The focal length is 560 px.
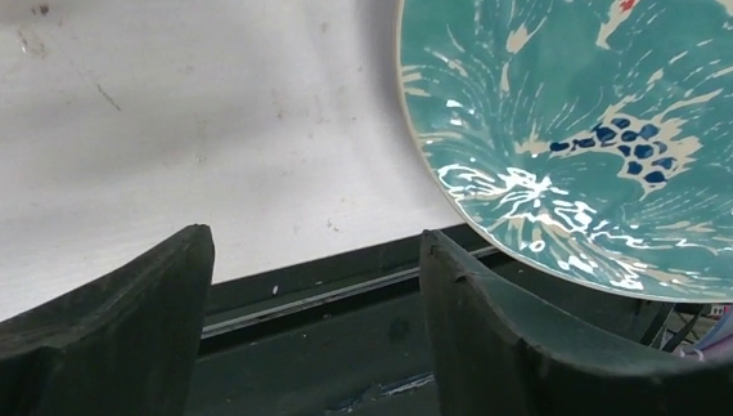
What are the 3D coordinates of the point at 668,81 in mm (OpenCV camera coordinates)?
(112, -47, 209)

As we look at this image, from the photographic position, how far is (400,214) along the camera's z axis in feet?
0.920

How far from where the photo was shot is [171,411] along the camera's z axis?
0.384 feet

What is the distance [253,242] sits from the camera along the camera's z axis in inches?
9.65

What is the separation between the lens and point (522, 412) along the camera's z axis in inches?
2.79

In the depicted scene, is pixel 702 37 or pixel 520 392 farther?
pixel 702 37

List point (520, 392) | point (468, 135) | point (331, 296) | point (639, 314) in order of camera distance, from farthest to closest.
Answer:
point (639, 314)
point (331, 296)
point (468, 135)
point (520, 392)

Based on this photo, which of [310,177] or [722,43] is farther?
[310,177]

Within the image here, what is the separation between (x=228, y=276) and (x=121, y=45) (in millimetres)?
108

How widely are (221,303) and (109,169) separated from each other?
83 millimetres

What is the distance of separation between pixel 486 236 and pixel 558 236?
3.1 centimetres

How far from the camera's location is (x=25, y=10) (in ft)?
0.548

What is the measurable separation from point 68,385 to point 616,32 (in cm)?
20.3

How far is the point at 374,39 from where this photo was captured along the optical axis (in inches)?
9.16

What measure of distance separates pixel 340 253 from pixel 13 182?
5.65 inches

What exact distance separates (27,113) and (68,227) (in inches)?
1.78

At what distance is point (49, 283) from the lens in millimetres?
208

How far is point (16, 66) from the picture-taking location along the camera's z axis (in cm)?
17.2

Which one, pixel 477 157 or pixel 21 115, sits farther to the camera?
pixel 477 157

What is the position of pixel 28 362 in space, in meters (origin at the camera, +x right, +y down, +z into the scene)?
(-0.039, 0.018, 0.062)

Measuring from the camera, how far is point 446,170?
0.232 metres

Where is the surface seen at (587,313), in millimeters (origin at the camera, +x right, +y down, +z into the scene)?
(152, 72, 397)

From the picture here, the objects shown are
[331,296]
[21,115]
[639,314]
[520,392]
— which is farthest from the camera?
[639,314]
